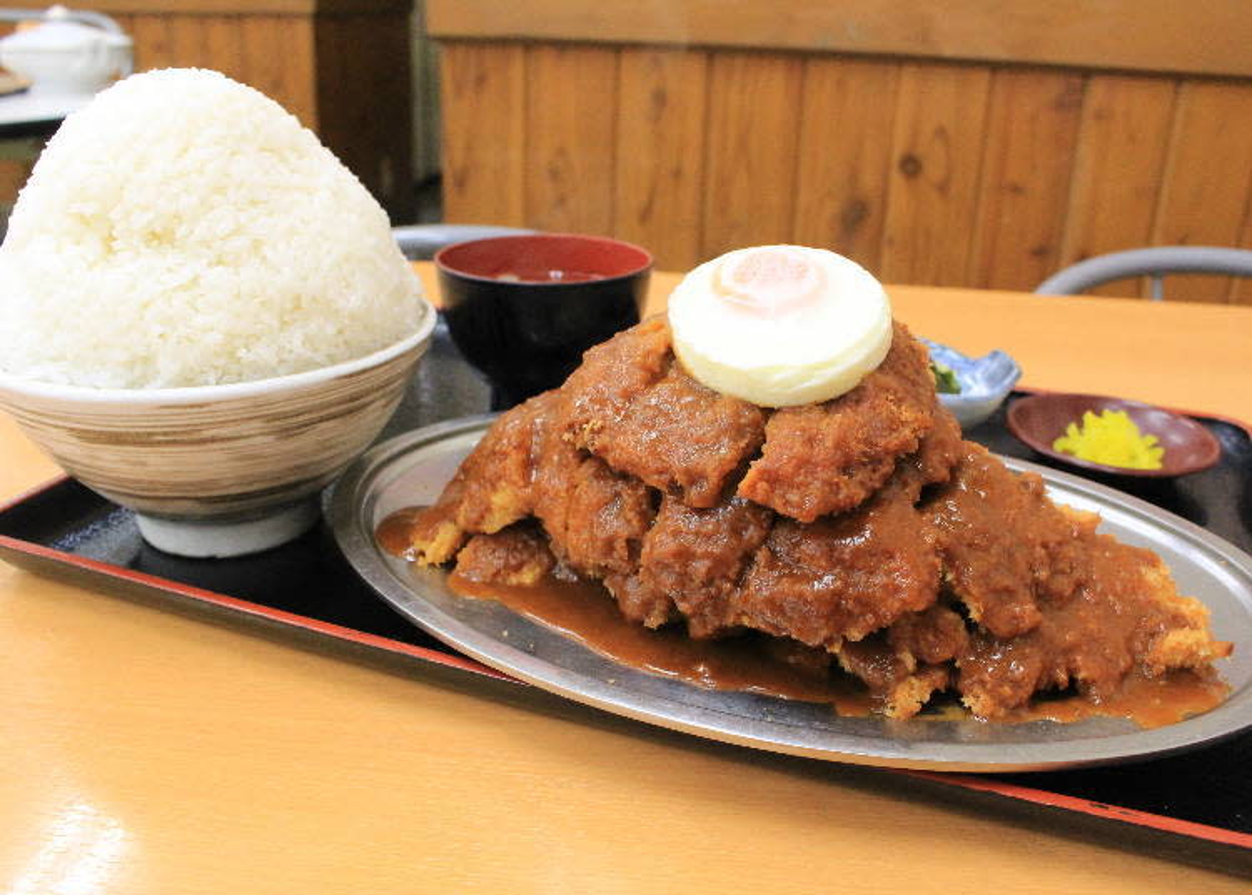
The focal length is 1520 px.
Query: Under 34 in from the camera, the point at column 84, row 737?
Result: yes
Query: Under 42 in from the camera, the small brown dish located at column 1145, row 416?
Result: yes
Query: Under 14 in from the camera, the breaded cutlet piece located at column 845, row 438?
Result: no
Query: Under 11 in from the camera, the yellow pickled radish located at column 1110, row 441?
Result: no
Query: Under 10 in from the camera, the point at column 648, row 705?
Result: no
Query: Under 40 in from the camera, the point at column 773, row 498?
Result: yes
